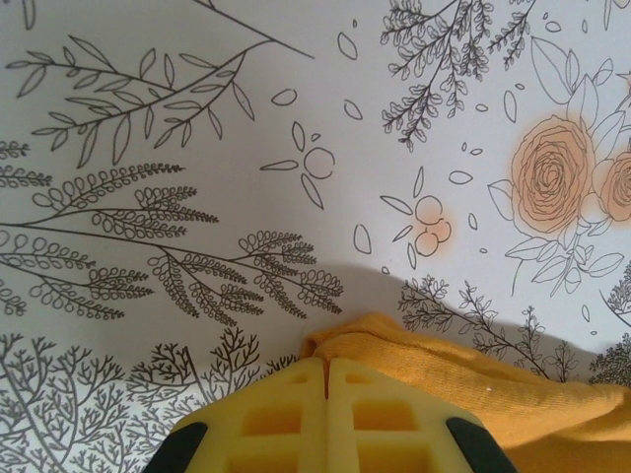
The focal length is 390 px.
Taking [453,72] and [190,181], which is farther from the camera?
[453,72]

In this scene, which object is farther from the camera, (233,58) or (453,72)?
(453,72)

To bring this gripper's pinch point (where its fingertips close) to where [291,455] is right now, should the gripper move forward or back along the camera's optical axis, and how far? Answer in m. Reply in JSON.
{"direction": "back", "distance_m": 0.035}

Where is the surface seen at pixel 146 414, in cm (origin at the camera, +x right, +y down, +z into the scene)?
(-4.1, 4.3, 9.1)

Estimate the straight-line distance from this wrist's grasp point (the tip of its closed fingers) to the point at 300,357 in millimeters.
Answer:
13

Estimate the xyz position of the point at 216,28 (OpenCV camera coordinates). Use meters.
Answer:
(-0.022, -0.046, 0.083)

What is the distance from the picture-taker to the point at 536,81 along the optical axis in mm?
120

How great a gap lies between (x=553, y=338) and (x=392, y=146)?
0.10 metres

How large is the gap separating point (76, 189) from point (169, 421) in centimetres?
5.9

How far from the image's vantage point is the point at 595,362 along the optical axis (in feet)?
0.51

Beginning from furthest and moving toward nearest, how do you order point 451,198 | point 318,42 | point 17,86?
point 451,198 → point 318,42 → point 17,86

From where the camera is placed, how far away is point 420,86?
0.343ft

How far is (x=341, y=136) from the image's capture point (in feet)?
0.32

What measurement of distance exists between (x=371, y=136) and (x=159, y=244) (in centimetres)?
5.9

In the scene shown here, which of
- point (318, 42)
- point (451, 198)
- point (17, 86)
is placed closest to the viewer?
point (17, 86)

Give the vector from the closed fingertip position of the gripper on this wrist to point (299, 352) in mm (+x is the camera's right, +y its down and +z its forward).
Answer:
(-7, -3, 10)

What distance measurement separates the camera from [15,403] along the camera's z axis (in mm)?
81

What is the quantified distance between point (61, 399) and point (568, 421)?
15.8 cm

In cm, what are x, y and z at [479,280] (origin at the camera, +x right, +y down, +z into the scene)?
(5.2, 1.4, 12.5)

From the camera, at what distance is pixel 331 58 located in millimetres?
94

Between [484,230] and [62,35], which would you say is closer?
[62,35]

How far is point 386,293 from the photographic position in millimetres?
112

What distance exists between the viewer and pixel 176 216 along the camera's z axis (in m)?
0.09

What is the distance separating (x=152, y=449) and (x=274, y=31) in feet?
0.34

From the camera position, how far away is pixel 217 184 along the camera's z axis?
0.09 meters

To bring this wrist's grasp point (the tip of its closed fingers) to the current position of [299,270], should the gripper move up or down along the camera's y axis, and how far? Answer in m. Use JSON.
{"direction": "up", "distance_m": 0.026}

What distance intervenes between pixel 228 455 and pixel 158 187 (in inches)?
2.19
